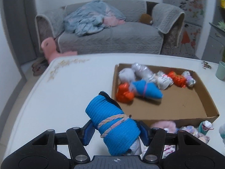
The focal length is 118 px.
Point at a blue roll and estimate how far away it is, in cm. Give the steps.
Pixel: (112, 123)
Edges: (100, 134), (130, 116)
Size in the image = sqrt((130 - 100)**2 + (134 - 116)**2) = 35 px
Actual size ~ 4.1 cm
Distance from the camera = focal length * actual size / size in the image = 118 * 4.1 / 35 = 13.8 cm
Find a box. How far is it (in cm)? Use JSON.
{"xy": [196, 120], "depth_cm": 25.4}
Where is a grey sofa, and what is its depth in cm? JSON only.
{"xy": [111, 34], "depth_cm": 106.8}
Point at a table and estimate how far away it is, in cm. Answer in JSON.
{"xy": [62, 99], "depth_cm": 36.0}
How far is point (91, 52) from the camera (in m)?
1.16
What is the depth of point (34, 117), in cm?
30.7
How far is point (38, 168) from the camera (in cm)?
4.4
